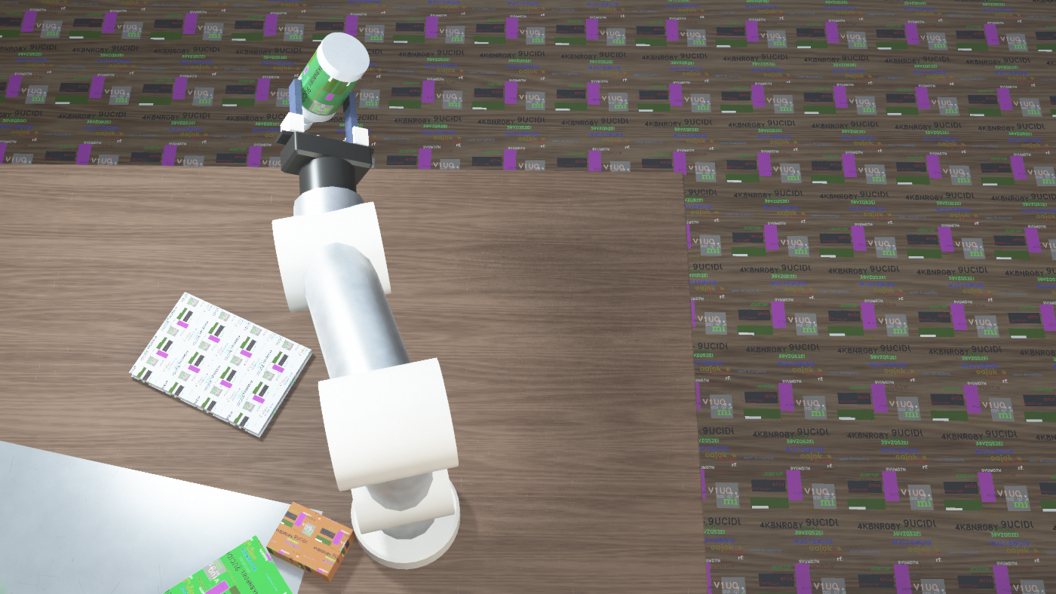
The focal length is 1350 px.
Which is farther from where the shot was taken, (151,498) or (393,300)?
(393,300)

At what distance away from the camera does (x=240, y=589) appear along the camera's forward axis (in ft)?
5.721

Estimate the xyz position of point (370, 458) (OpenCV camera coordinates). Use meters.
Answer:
(-0.148, 0.153, 1.275)

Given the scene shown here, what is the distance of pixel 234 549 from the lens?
1.768 m

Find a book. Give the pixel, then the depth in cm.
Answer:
(221, 364), 189.2 cm

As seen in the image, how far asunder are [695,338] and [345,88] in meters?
1.515

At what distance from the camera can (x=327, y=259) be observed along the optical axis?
149.3cm

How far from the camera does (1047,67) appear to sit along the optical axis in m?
3.362

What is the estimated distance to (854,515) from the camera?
110.12 inches

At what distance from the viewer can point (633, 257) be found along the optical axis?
200.0 centimetres

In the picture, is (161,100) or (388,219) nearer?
(388,219)

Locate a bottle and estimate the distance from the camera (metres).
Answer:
[331,76], 1.614 metres

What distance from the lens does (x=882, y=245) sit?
3.109 meters

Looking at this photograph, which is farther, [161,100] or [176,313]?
[161,100]

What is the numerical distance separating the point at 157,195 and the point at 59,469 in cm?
44.7

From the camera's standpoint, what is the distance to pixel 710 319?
301.1cm

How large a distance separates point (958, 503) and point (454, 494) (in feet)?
4.724

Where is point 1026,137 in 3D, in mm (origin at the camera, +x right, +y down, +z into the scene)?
(1202, -385, 3260)

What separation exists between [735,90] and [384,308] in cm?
206.0
